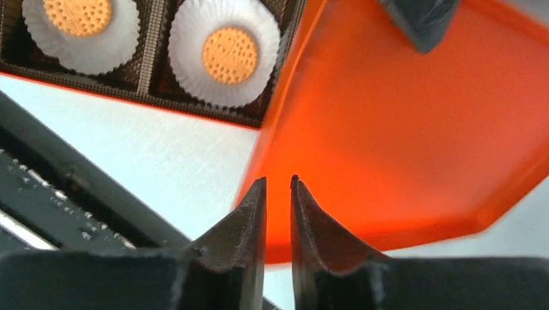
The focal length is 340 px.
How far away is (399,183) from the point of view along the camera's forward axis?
10.42 inches

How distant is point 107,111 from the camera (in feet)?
1.013

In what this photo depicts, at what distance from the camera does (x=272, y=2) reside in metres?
0.291

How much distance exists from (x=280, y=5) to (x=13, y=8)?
0.659 ft

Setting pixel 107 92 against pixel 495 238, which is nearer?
pixel 107 92

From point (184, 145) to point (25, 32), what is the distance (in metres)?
0.150

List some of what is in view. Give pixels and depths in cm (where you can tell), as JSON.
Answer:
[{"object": "box", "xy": [153, 52], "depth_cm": 25.8}, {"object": "lid", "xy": [419, 131]}]

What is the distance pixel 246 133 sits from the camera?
33.1cm

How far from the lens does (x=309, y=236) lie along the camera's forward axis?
0.283 ft

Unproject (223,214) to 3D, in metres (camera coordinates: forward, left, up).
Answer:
(0.350, 0.051, -0.060)

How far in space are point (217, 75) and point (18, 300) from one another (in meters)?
0.279

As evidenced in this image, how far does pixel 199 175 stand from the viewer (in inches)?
13.21

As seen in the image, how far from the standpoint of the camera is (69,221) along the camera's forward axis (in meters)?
0.328

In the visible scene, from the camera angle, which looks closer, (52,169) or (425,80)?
(425,80)

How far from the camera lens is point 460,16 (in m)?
0.201

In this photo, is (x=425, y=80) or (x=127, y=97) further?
(x=127, y=97)

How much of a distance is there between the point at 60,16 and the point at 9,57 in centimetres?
4.9

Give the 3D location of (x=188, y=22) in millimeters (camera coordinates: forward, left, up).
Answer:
(285, 72, 111)
